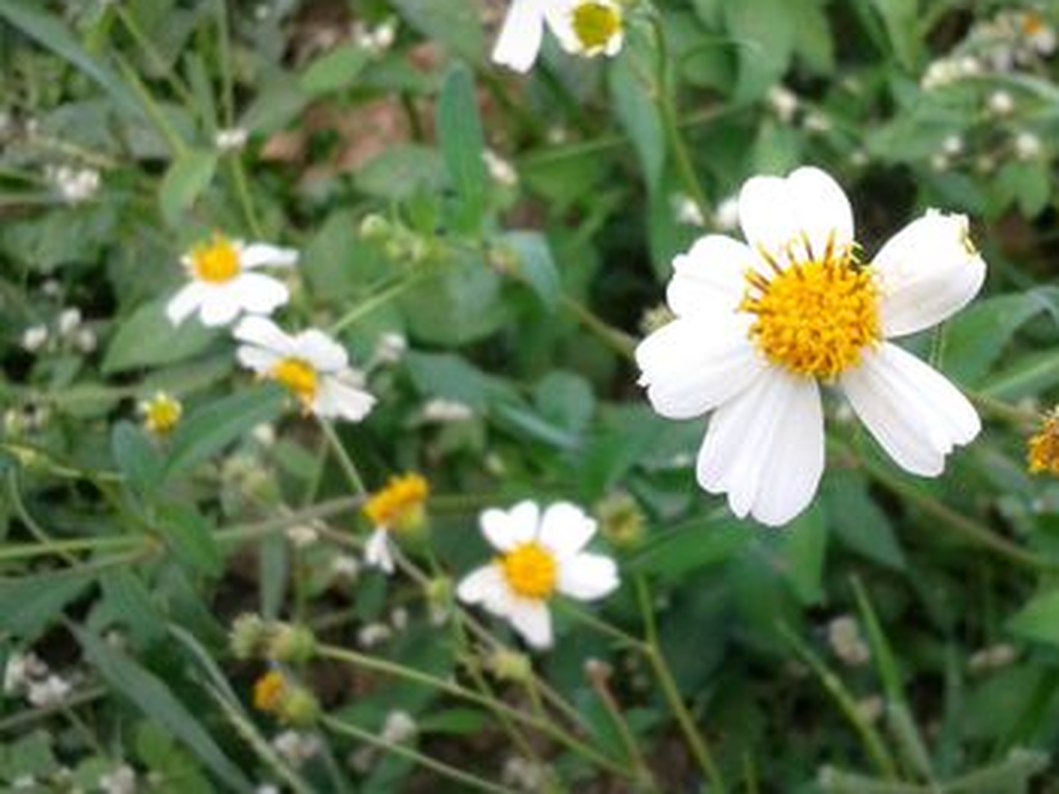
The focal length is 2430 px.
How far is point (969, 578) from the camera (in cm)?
34.4
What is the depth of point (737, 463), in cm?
22.9
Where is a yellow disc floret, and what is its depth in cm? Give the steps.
Pixel: (816, 312)
Opposite edges: (752, 330), (876, 297)
Span in the image = √((876 − 752)² + (330 − 297)²) = 128 px
Real span ≈ 1.2 cm
Distance from the camera = focal length × real span / span in the image = 2430 × 1.2 / 128 = 22.8 cm
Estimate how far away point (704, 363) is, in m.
0.23
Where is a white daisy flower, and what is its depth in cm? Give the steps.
Pixel: (810, 342)
Opposite edges: (698, 457), (960, 215)
Span in the image = √((960 − 698)² + (457 − 215)²) = 357 px
Real span ≈ 3.4 cm
Distance from the camera = focal length × real span / span in the image = 2430 × 3.4 / 357 = 23.1 cm
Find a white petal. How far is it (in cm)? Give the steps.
Pixel: (767, 448)
Opposite edges: (743, 514), (788, 372)
Span in the image = √((788 − 743)² + (514 − 372)²) = 149 px
Real span ≈ 1.4 cm
Distance from the camera = focal length × real span / span in the image = 2430 × 1.4 / 149 = 22.8 cm
